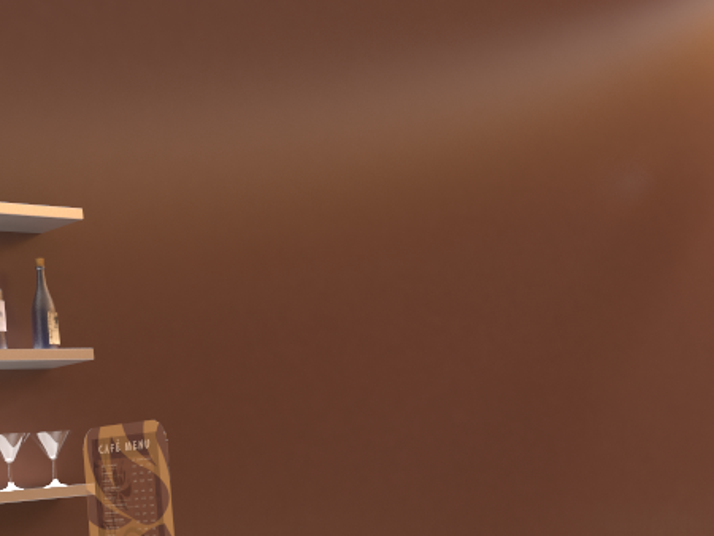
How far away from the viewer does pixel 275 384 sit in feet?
17.0

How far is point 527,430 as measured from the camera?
5.71 m

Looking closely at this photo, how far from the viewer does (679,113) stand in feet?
20.6

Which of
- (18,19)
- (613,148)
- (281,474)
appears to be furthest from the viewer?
(613,148)

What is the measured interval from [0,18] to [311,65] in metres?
1.24

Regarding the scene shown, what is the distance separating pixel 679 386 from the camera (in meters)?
6.06

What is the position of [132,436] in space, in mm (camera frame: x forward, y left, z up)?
(2860, 453, -343)

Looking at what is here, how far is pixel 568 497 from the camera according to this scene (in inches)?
226

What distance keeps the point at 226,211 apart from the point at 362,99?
793mm

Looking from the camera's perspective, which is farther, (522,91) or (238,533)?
(522,91)

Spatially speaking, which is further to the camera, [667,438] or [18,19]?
[667,438]

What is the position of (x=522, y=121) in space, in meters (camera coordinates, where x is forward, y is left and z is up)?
(5.95, -0.70, 0.61)

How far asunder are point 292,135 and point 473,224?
860mm

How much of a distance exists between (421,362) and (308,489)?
2.35 feet

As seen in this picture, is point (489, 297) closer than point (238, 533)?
No

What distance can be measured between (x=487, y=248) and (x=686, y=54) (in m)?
1.41

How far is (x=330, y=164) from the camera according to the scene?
5465 millimetres

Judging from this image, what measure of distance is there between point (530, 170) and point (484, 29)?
61 centimetres

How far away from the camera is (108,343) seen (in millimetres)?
4796

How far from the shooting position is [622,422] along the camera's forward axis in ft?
19.4

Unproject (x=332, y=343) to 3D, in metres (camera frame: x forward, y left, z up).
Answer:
(5.34, 0.09, -0.29)

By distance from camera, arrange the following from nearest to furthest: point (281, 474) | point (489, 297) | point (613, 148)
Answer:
1. point (281, 474)
2. point (489, 297)
3. point (613, 148)

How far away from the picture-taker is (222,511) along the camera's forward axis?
4.95 metres
